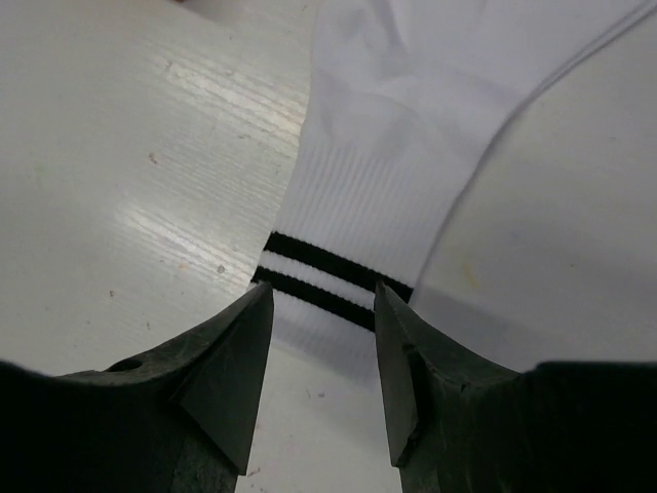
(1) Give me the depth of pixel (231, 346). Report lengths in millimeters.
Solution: Approximately 94 millimeters.
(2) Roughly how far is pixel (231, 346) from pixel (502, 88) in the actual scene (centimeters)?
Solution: It's about 15.8 centimeters.
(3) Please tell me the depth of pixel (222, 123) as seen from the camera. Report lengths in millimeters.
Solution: I'd estimate 194 millimeters.
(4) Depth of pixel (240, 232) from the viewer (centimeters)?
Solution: About 20.0 centimeters from the camera.
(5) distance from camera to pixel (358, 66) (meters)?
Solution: Roughly 0.183 meters.
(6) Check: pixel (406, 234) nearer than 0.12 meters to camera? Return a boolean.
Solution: False
